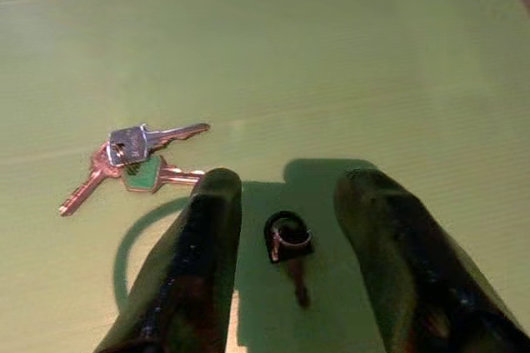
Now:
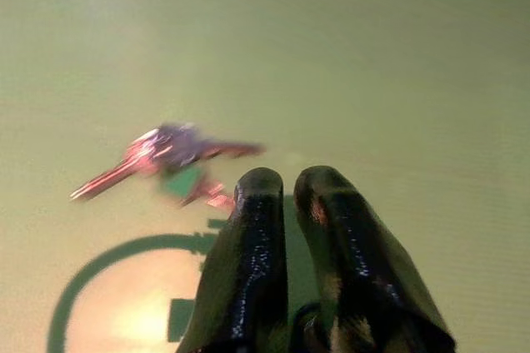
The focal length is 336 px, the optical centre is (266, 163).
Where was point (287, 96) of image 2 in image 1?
[210, 75]
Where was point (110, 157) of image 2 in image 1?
[79, 174]
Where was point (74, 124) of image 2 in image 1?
[39, 156]
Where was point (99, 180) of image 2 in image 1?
[77, 194]
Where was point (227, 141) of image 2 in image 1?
[171, 129]
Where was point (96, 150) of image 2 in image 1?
[65, 171]
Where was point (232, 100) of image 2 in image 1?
[164, 93]
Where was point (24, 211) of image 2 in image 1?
[25, 238]
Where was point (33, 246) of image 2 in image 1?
[43, 261]
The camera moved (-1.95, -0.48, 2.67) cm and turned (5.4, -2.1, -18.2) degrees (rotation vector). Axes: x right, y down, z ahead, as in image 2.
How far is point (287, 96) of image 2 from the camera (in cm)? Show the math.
Match in image 1: (210, 75)
Lens distortion: small
With the camera's turn undone = (210, 75) rotated by (-5.4, 2.1, 18.2) degrees = (248, 97)
Disparity in x = 248 - 287 = -39 px
Pixels from centre = 248 - 266 = -18 px
Depth = (focal length * move right - pixels from centre * move ahead) / disparity = (336 * (-1.95) - (-18) * 2.67) / (-39) = (-655.2 - (-48.06)) / (-39) = -607.14 / (-39) = 15.6 cm
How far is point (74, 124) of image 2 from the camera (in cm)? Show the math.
Match in image 1: (39, 156)
Lens distortion: small
With the camera's turn undone = (39, 156) rotated by (-5.4, 2.1, 18.2) degrees = (66, 120)
Disparity in x = 66 - 74 = -8 px, too small to triangulate
Depth by eye: about 13.6 cm
